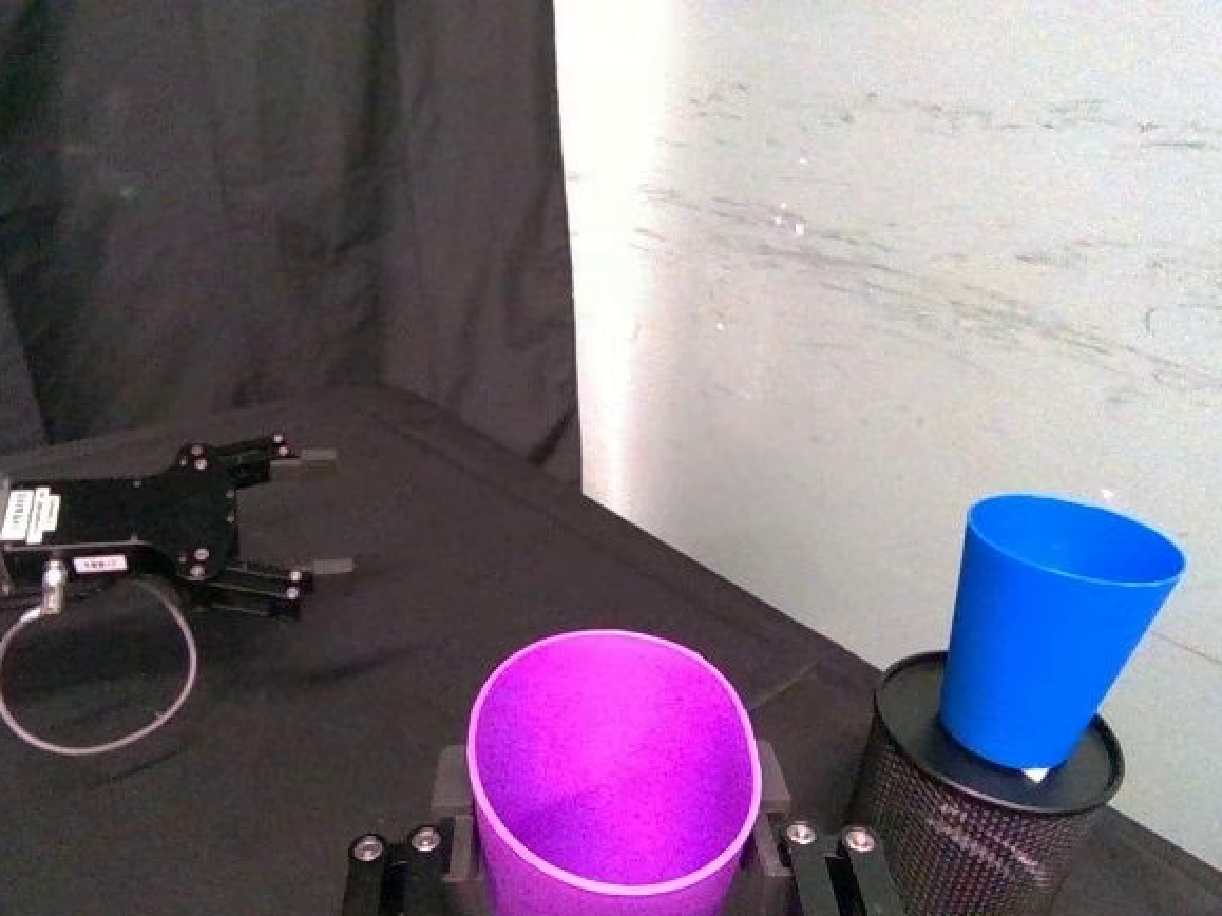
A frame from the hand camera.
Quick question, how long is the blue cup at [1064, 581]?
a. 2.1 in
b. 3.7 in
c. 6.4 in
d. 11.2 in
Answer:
b
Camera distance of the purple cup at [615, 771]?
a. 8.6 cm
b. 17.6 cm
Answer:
b
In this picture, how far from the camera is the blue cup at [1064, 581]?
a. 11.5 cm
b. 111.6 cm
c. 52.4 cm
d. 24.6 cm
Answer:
d
